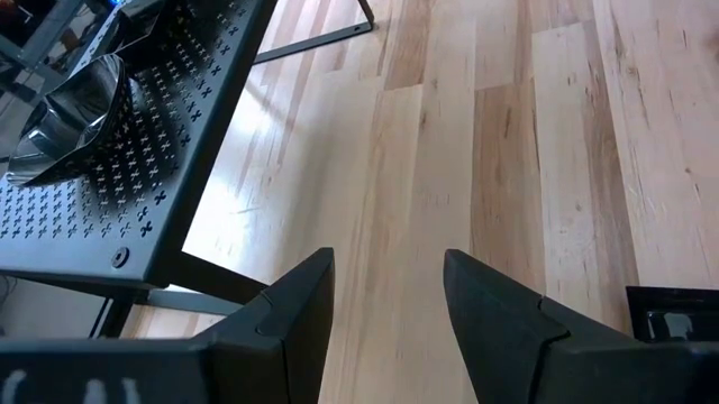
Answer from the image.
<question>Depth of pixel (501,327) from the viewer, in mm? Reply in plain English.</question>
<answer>Measured from the camera, pixel (501,327) is 73 mm away.</answer>
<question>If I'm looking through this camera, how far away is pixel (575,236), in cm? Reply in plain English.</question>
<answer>The depth of pixel (575,236) is 21.0 cm.</answer>
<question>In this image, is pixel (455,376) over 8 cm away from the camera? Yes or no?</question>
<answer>yes</answer>
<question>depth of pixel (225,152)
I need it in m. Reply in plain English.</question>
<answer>In this image, the depth of pixel (225,152) is roughly 0.398 m.</answer>
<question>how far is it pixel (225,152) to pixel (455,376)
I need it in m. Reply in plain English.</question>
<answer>The distance separating pixel (225,152) and pixel (455,376) is roughly 0.321 m.</answer>
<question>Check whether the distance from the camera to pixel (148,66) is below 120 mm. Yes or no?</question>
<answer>no</answer>
